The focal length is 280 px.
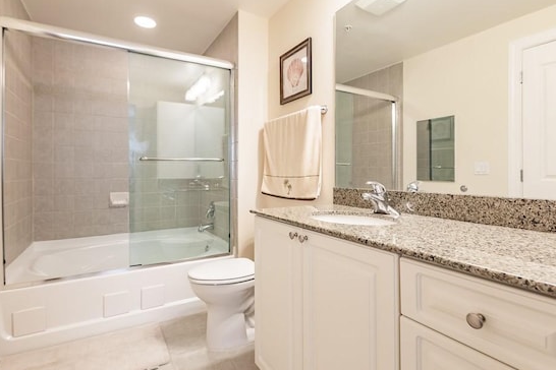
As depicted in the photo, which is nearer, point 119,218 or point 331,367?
point 331,367

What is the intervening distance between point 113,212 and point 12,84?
4.37ft

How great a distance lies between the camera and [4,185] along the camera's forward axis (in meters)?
1.64

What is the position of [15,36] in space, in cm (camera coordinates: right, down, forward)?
(-185, -105, 185)

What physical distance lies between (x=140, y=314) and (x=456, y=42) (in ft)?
7.70

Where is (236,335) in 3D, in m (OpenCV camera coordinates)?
(-0.25, 0.90, 1.68)

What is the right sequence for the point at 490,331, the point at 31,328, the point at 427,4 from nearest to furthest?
the point at 490,331 → the point at 427,4 → the point at 31,328

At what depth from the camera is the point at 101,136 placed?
2662 millimetres

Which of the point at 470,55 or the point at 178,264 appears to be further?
the point at 178,264

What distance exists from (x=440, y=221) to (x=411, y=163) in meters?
0.33

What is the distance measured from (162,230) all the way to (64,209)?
3.53 ft

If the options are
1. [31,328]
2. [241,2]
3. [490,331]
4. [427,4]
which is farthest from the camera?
[241,2]

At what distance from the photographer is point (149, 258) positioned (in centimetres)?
205

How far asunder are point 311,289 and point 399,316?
353 millimetres

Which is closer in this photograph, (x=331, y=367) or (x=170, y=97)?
(x=331, y=367)

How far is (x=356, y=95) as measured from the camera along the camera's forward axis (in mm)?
1583

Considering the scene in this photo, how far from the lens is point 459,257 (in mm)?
632

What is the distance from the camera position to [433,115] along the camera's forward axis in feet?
4.08

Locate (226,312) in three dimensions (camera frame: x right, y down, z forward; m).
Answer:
(-0.31, 0.75, 1.67)

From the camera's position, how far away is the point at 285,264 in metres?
1.16

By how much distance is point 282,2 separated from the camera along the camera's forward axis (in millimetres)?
2075

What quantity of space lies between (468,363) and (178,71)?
243 centimetres

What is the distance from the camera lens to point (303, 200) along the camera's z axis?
189 centimetres
